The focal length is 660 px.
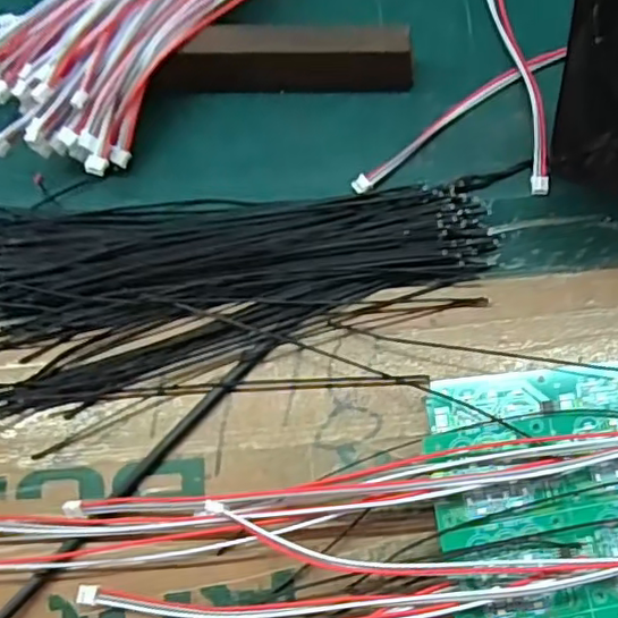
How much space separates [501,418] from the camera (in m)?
0.25

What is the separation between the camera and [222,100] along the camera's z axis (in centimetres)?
35.6

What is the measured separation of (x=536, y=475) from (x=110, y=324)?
0.626 feet

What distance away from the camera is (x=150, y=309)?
311 millimetres

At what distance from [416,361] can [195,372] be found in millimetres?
93

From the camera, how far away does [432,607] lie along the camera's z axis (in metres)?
0.22

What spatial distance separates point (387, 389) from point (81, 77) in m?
0.19

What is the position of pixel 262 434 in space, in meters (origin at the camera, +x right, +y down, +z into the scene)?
(-0.018, 0.053, 0.280)

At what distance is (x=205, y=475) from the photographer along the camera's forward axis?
27.8cm

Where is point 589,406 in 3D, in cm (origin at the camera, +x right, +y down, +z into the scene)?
(10.8, 3.7, 24.2)

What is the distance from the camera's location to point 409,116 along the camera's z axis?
33.2 cm

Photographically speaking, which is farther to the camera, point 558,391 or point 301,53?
point 301,53

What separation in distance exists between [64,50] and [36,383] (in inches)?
5.64

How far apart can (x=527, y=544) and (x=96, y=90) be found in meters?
0.27

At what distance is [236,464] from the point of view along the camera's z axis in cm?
27.7

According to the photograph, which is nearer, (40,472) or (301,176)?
(40,472)

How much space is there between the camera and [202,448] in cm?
28.4

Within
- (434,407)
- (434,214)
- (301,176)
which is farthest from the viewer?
(301,176)

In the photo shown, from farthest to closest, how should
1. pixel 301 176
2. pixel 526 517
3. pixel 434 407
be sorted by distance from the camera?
pixel 301 176
pixel 434 407
pixel 526 517

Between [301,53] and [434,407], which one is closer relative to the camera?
[434,407]

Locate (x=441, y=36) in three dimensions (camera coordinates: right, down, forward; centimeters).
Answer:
(6.6, -12.5, 34.5)

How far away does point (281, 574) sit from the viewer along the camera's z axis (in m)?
0.25

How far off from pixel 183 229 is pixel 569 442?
0.611 feet
